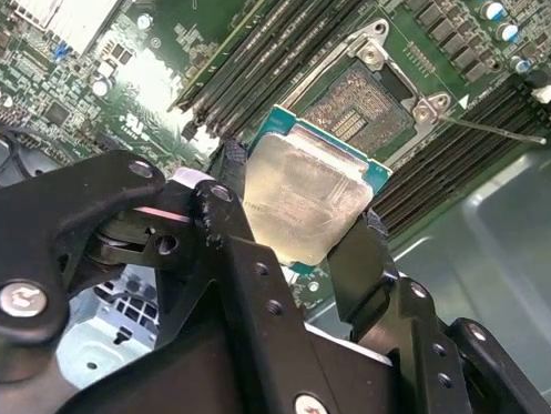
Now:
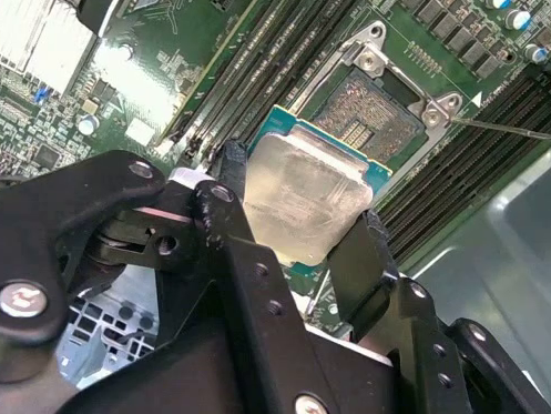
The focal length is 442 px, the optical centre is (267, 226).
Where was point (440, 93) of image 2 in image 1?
[431, 92]
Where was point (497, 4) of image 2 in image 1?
[489, 16]
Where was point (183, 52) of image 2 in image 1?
[200, 27]
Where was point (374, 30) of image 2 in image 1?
[378, 27]
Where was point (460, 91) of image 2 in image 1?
[449, 92]
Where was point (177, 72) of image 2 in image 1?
[192, 46]
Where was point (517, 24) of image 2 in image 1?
[505, 36]
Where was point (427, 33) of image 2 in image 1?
[425, 35]
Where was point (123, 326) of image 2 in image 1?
[111, 287]
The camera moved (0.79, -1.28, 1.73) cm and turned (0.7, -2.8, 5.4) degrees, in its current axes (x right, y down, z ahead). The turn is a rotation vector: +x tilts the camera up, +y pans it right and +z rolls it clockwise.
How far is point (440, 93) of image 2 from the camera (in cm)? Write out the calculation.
Match in image 1: (431, 92)
Lens distortion: small
With the camera's turn undone = (431, 92) rotated by (-0.7, 2.8, -5.4) degrees = (442, 79)
Parallax in y = 79 − 93 = -14 px
Pixels from centre = 79 − 226 = -147 px
Depth = (focal length × move down − pixels from centre × move ahead) / parallax = (442 × (-1.28) − (-147) × 1.73) / (-14) = (-565.76 − (-254.31)) / (-14) = -311.45 / (-14) = 22.2 cm
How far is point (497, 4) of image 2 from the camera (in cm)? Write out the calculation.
Match in image 1: (489, 16)
Lens distortion: small
With the camera's turn undone = (489, 16) rotated by (-0.7, 2.8, -5.4) degrees = (494, -4)
Parallax in y = -4 − 4 = -8 px, too small to triangulate
Depth ≈ 19.9 cm
